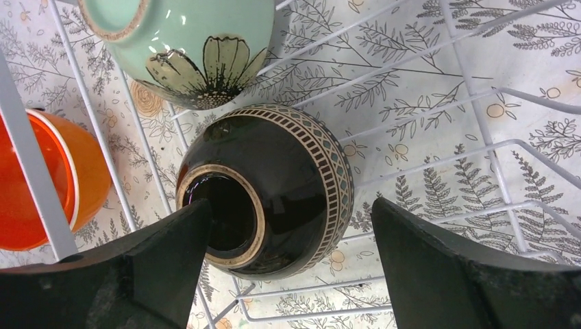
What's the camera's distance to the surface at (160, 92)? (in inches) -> Somewhere near 7.3 in.
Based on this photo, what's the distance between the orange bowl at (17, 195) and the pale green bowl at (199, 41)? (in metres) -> ~0.245 m
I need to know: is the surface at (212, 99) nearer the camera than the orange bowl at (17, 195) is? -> yep
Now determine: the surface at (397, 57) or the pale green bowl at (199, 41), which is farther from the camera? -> The farther one is the surface at (397, 57).
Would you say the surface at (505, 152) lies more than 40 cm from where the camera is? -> nope
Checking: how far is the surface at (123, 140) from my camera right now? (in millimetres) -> Maybe 280 mm.
